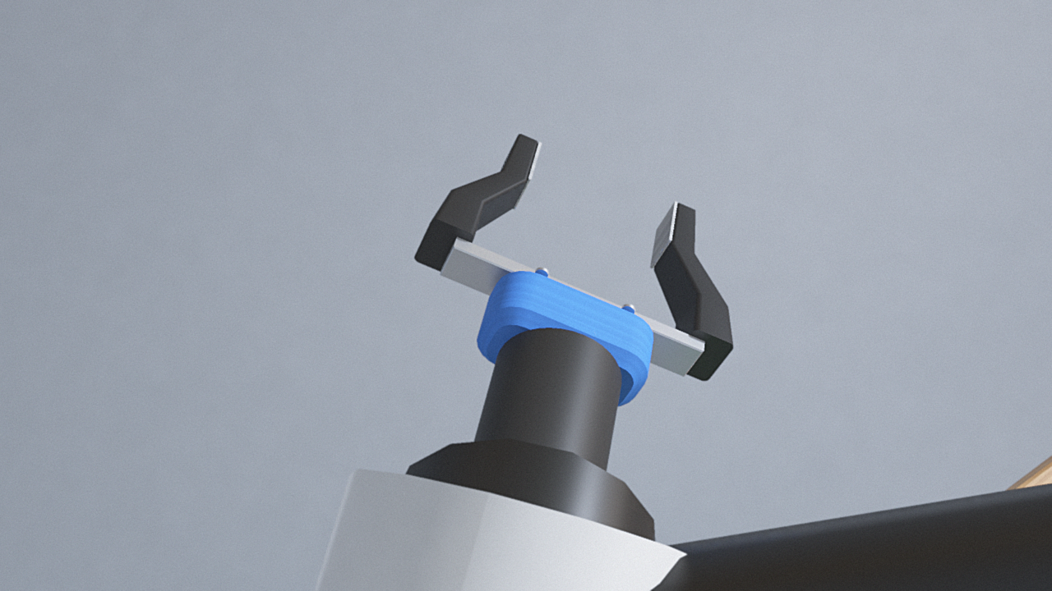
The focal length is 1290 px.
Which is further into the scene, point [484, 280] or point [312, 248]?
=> point [312, 248]
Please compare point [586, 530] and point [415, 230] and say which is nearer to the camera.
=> point [586, 530]
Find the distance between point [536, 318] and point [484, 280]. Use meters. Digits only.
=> 0.03
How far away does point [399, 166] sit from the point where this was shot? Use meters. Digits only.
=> 1.75
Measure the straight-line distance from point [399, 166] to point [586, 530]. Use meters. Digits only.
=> 1.47
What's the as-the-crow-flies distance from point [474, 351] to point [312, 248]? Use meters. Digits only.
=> 0.26
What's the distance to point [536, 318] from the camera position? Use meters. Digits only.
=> 0.44
